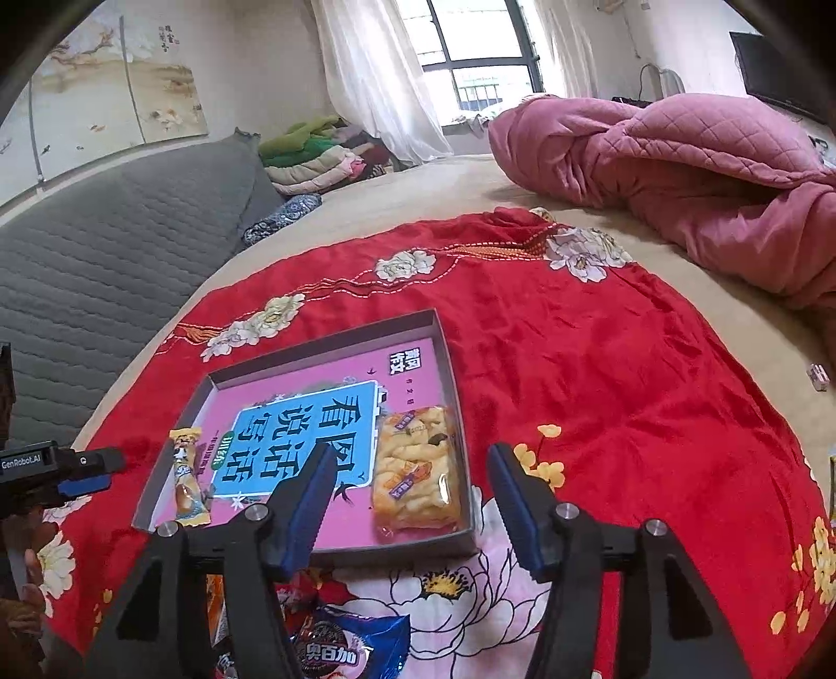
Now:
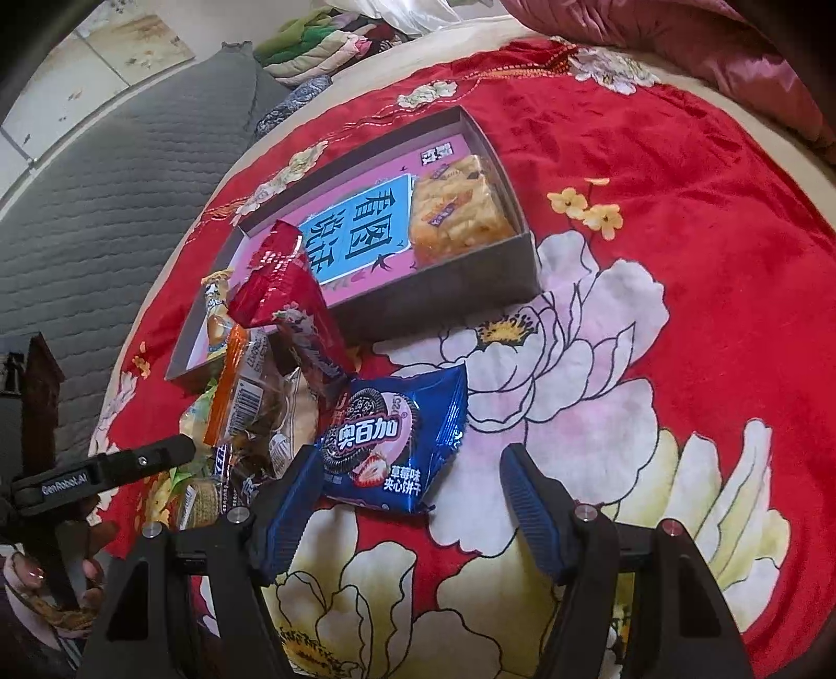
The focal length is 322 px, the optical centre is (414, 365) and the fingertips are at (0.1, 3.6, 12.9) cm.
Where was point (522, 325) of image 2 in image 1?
[459, 582]
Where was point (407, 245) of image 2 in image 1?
[368, 479]
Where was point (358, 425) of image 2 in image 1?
[323, 647]
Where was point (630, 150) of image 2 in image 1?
[589, 388]
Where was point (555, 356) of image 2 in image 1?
[483, 611]
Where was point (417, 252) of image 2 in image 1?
[376, 517]
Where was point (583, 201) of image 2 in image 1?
[532, 458]
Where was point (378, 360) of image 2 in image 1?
[336, 586]
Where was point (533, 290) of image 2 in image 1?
[472, 550]
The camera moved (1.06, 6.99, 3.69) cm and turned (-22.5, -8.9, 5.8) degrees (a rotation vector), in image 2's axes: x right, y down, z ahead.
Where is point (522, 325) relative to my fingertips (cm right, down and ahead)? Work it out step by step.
Match in image 1: (459, 582)
Lens distortion: too large to triangulate
Depth by eye ≈ 13.8 cm
Right of the camera ≈ 4.9 cm
Down from the camera ≈ -1.8 cm
From the fingertips = (right, down, depth) - fingertips = (4.9, -1.8, 13.8) - (0.1, 3.6, 12.9) = (4.8, -5.4, 0.9) cm
Between the fingers? no
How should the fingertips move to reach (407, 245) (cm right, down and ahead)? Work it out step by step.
Match in image 1: (368, 479)
Lens distortion: too large to triangulate
Depth by eye ≈ 19.6 cm
Right of the camera ≈ -0.4 cm
Down from the camera ≈ -7.7 cm
From the fingertips = (right, down, depth) - fingertips = (-0.4, -7.7, 19.6) - (0.1, 3.6, 12.9) = (-0.5, -11.3, 6.7) cm
Between the fingers? no
